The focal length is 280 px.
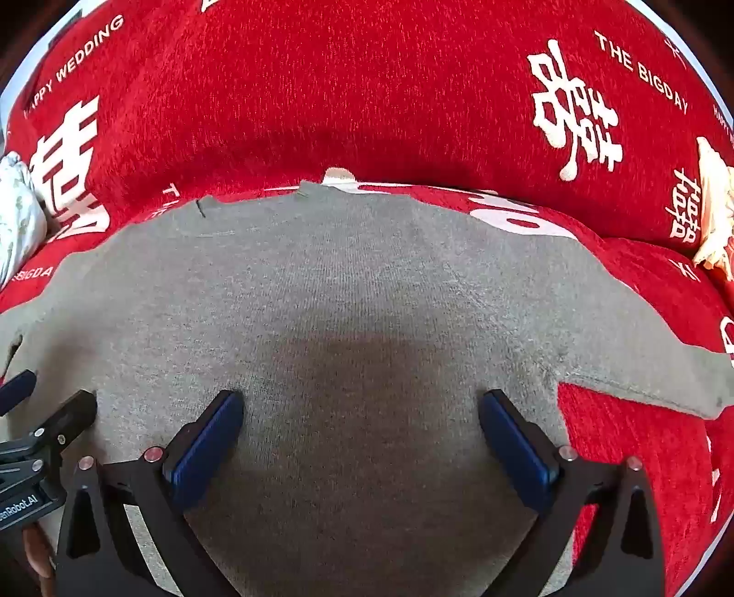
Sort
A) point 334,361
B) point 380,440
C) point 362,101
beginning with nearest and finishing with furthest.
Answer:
1. point 380,440
2. point 334,361
3. point 362,101

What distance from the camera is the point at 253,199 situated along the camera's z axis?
0.273m

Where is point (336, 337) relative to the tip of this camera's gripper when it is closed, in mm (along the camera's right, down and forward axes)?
(-12, -25, 3)

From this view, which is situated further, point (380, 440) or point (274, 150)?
point (274, 150)

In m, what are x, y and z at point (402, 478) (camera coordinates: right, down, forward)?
(0.015, 0.059, 0.088)

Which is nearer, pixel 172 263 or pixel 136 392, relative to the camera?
pixel 136 392

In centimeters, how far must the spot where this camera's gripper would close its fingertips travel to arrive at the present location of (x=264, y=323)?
6.0

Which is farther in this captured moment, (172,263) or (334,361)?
(172,263)

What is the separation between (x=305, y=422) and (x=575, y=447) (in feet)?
0.410

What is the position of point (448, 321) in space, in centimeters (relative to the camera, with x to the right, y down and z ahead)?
(4.5, 0.4, 13.8)

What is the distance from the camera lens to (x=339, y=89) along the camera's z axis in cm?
22.2

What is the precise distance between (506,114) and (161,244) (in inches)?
14.79

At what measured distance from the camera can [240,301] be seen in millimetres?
151

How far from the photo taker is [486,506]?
78mm

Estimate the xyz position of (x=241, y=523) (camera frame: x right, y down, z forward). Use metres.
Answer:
(-0.043, 0.076, 0.074)

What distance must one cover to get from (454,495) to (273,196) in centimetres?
29.7

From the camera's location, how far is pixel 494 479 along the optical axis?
85mm

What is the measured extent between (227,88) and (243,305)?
272 millimetres

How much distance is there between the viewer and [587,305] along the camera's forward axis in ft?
0.476

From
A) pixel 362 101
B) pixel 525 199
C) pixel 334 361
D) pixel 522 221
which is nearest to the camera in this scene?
pixel 334 361

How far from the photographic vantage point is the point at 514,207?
0.293 m

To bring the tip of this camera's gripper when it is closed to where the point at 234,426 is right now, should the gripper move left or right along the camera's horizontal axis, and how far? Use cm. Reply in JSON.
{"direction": "left", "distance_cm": 5.0}

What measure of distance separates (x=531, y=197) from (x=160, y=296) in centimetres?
41.2

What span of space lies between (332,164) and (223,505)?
1.081 ft

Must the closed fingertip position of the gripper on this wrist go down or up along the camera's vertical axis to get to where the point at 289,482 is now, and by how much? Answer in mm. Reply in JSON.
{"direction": "down", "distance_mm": 24}

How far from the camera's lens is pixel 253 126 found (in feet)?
0.808

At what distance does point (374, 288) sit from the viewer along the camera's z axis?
15.6 cm
